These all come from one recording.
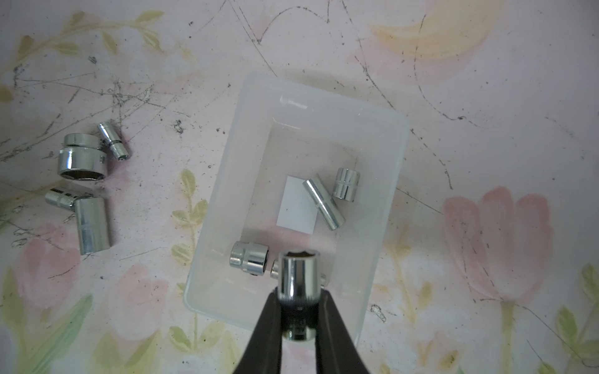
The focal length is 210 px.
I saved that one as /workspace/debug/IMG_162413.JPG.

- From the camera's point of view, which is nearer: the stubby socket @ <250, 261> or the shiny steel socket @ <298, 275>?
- the shiny steel socket
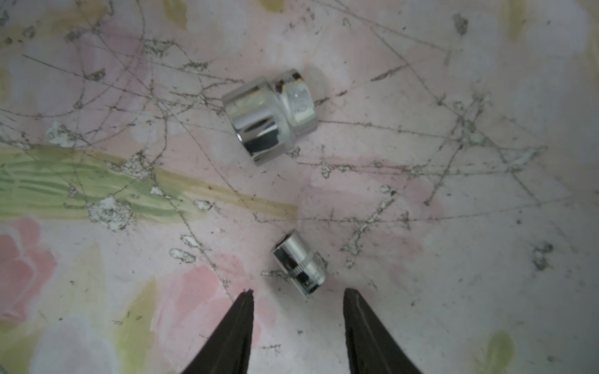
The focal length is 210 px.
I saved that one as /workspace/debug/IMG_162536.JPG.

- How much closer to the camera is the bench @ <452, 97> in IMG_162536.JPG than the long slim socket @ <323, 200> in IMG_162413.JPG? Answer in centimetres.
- 8.2 centimeters
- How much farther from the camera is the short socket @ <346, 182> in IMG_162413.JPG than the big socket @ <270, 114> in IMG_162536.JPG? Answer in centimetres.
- 10.3 centimeters
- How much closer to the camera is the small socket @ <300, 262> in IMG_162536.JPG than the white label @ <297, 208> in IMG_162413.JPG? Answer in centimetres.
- 10.2 centimeters
